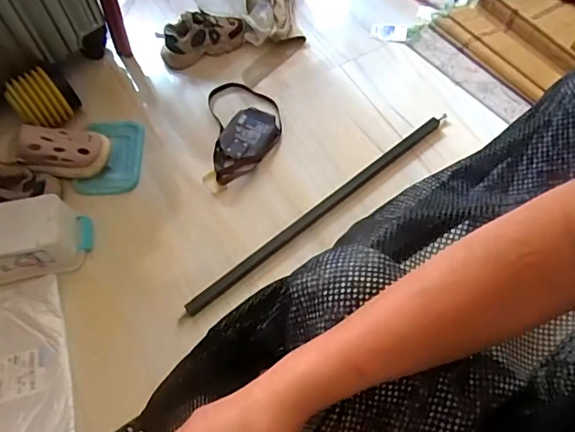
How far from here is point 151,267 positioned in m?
0.949

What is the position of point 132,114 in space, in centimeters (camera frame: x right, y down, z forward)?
(-35.4, -23.1, 113.4)

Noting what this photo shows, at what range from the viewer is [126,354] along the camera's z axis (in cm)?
85.4

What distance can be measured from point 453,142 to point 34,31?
90.5cm

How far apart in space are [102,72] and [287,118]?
47.0 centimetres

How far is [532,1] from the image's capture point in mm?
1207

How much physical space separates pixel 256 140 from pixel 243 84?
0.176 meters

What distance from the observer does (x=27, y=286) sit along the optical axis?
906 millimetres

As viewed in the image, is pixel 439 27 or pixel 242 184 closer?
pixel 242 184

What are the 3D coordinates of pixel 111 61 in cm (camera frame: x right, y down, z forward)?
(-42.7, -37.7, 121.3)

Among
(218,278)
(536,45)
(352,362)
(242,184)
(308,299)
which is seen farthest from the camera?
(536,45)

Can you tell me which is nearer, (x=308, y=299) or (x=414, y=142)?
(x=308, y=299)

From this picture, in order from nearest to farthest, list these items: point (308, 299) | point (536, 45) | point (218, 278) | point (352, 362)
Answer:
point (352, 362) < point (308, 299) < point (218, 278) < point (536, 45)

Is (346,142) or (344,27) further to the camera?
(344,27)

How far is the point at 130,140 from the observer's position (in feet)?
3.487

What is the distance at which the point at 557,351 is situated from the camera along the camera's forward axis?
384mm

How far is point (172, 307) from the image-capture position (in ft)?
2.979

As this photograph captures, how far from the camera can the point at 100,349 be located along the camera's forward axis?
856 mm

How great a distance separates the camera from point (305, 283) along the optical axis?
387mm

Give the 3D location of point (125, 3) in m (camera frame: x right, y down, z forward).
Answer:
(-0.416, -0.547, 1.282)

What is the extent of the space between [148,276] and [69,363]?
197 millimetres

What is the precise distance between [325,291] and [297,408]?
92 mm

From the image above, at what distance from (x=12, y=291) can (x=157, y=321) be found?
0.265m
